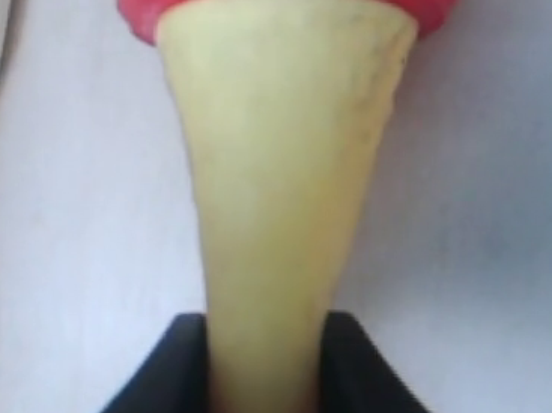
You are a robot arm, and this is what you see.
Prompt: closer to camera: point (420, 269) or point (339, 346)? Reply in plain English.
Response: The nearer one is point (339, 346).

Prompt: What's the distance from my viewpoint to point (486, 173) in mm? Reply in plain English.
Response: That's 135 millimetres.

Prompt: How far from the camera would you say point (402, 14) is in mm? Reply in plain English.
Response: 99 millimetres from the camera.

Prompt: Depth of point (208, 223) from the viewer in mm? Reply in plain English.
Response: It's 102 millimetres away.

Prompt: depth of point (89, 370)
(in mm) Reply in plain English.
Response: Depth: 167 millimetres.

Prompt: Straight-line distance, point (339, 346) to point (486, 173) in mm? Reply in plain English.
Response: Close to 50 millimetres.

